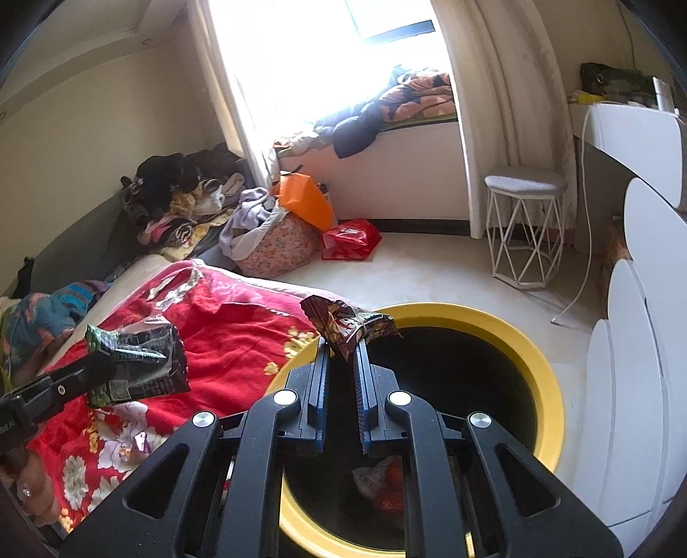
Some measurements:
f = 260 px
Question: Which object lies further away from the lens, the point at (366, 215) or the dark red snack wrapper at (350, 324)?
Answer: the point at (366, 215)

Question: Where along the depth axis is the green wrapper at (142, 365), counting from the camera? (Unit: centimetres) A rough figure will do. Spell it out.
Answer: eleven centimetres

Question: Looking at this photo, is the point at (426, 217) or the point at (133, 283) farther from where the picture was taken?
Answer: the point at (426, 217)

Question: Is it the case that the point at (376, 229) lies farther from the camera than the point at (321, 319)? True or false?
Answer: true

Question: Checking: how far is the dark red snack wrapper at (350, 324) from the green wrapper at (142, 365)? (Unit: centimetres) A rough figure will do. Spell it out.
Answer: twelve centimetres

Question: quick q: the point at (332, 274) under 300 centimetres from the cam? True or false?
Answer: true

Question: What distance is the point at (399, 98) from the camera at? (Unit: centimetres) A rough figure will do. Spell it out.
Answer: one hundred nine centimetres

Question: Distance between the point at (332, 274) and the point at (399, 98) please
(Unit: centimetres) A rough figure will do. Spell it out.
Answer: one hundred three centimetres

